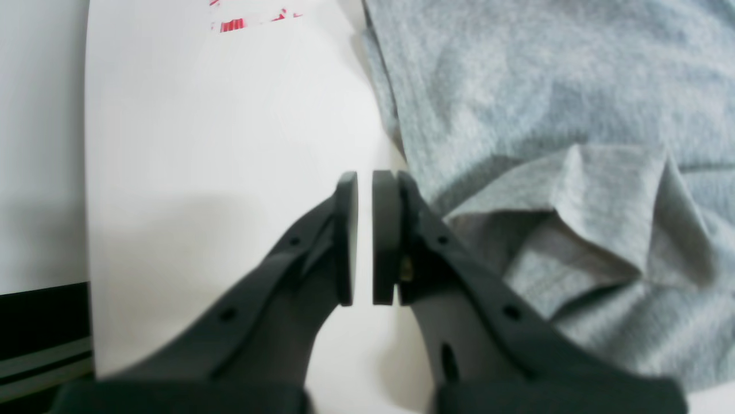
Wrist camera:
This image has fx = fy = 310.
| viewer distance to the spot at (266, 103) | 23cm |
| greater camera distance (the spot at (722, 375), the spot at (230, 205)) | the spot at (230, 205) |
| front-most of the spot at (181, 83), the spot at (281, 282) | the spot at (281, 282) |
| range the spot at (337, 60) to the spot at (281, 282) | 19cm |
| the spot at (337, 60) z-depth | 22cm |
| the spot at (181, 83) ↔ the spot at (266, 103) distance | 9cm |
| camera-to-spot at (230, 25) distance | 25cm |
